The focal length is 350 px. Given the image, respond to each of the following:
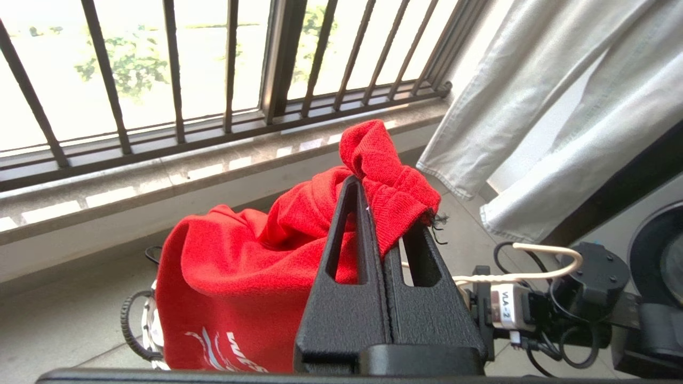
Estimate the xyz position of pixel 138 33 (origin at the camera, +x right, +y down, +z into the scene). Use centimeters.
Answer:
(-40.1, -31.9, 67.6)

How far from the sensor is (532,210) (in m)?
0.777

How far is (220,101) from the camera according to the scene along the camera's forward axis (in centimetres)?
93.1

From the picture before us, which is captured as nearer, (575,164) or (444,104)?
(575,164)

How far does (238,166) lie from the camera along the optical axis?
0.995 meters

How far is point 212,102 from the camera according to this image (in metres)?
0.918

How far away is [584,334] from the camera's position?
0.376 meters

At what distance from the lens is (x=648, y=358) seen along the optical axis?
35.4 cm

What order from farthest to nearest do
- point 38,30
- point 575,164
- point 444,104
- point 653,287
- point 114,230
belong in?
point 444,104
point 653,287
point 114,230
point 575,164
point 38,30

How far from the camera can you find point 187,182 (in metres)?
0.913

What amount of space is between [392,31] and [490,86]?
0.461 meters

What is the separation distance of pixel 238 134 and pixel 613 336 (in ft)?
3.030

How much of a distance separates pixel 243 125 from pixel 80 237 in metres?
0.505

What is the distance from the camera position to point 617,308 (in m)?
0.368

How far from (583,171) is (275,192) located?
2.958 feet

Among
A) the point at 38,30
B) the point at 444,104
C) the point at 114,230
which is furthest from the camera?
the point at 444,104

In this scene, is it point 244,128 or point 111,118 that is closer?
point 111,118

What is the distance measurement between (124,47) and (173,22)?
0.110m

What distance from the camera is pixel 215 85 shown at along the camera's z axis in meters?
0.884

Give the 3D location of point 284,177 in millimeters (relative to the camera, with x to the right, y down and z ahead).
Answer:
(-197, -62, 1181)

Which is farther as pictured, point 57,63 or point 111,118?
point 111,118

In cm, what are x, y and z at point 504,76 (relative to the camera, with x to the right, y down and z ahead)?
(35.0, -25.8, 74.0)

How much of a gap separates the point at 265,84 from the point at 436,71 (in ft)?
2.506
